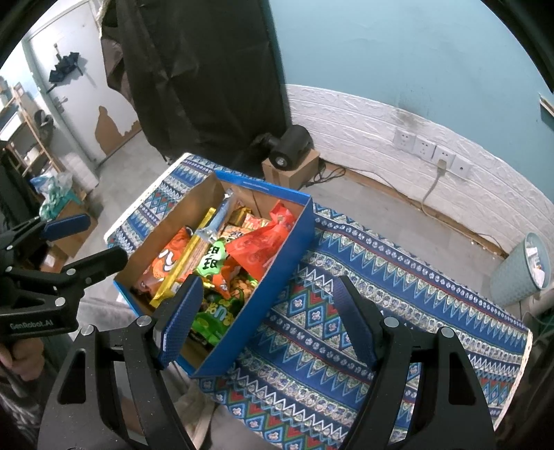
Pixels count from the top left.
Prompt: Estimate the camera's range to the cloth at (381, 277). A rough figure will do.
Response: 33 cm

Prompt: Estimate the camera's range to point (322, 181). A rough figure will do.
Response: 99 cm

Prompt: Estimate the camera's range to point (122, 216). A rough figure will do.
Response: 56 cm

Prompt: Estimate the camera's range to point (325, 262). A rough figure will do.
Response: 35 cm

